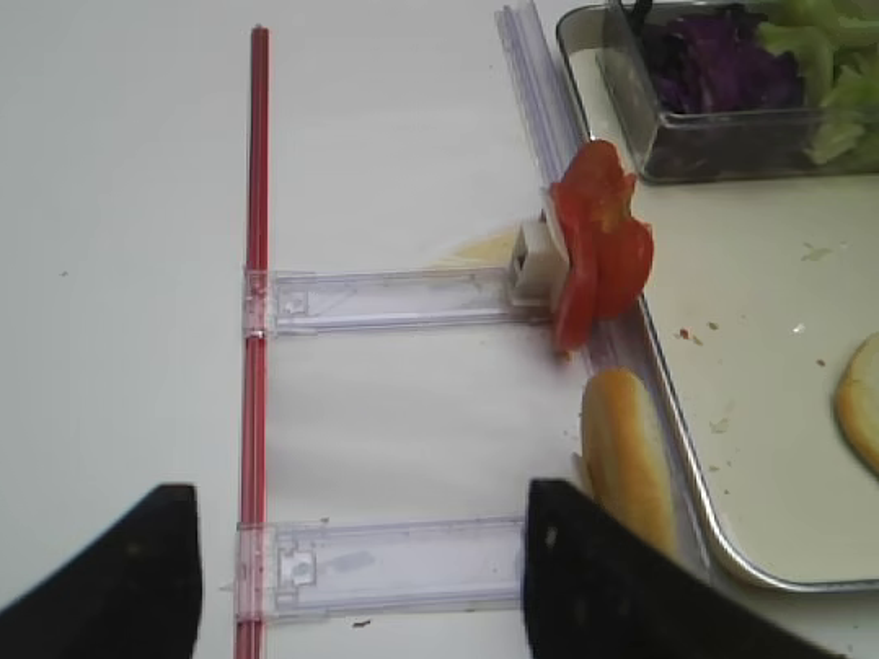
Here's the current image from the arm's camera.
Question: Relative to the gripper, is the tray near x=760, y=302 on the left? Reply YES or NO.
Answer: NO

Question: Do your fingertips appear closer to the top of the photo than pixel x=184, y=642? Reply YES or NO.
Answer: YES

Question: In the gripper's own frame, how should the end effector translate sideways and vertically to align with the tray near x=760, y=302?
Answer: 202 mm right, 52 mm down

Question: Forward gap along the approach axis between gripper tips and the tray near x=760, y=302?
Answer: Approximately 277 mm

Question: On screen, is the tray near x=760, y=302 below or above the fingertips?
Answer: Above

